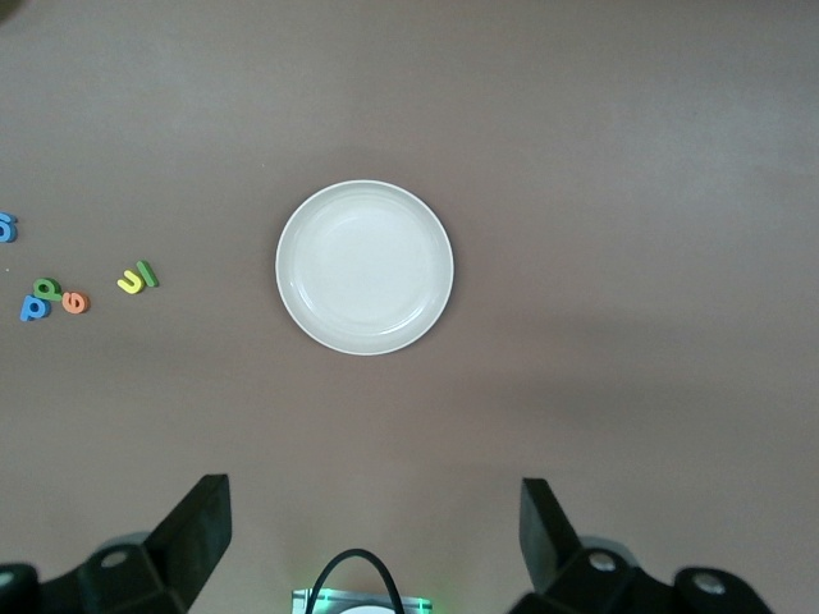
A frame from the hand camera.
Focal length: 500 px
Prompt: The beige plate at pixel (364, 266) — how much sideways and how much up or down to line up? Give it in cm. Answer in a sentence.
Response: To center the beige plate at pixel (364, 266) on the tool axis, the gripper moves 4.1cm to the left and 6.1cm up.

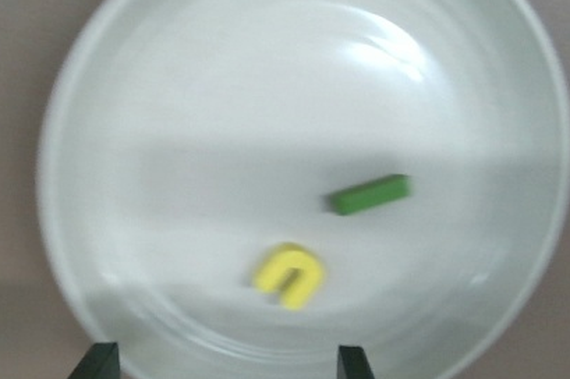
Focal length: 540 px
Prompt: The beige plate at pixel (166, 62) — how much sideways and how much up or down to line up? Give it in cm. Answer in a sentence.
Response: To center the beige plate at pixel (166, 62) on the tool axis, the gripper moves 2.5cm to the left and 9.6cm up.

